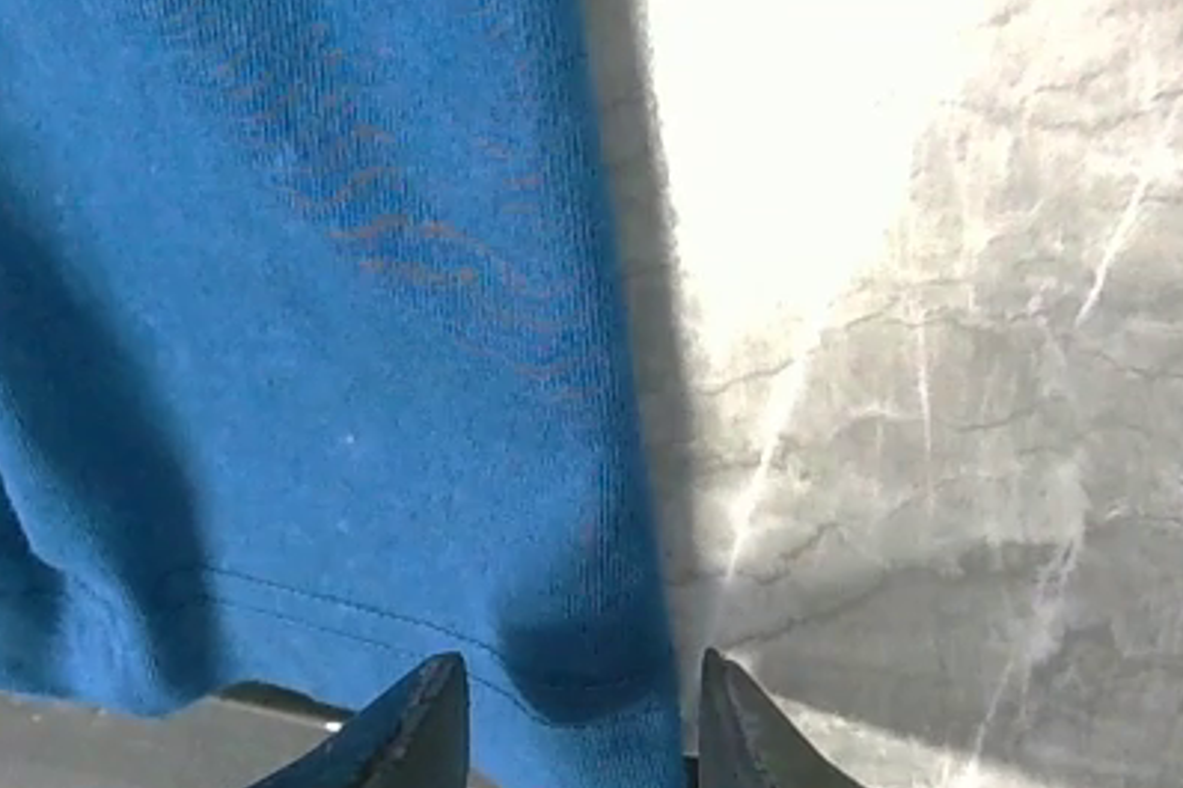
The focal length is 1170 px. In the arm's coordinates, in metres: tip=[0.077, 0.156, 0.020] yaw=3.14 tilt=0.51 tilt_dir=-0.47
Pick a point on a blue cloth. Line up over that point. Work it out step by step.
Blue cloth: at (138, 307)
Where the gripper would land: (590, 670)
Offset right in the picture ≈ -0.067 m
Offset up in the picture ≈ 0.037 m
Picture right, in the arm's axes = (cos(yaw), sin(yaw)) = (cos(3.14), sin(3.14)) = (-1.000, 0.002)
Picture up, in the arm's axes = (-sin(yaw), cos(yaw)) = (-0.002, -1.000)
Move = offset right × picture right + offset up × picture up = -0.067 × (-1.000, 0.002) + 0.037 × (-0.002, -1.000) = (0.067, -0.037) m
New position = tip + move = (0.077, 0.156) + (0.067, -0.037) = (0.144, 0.119) m
Distance to move = √(0.067² + (-0.037)²) = 0.077 m
Lined up already (within 0.02 m)? 0.077 ≥ 0.02, so no
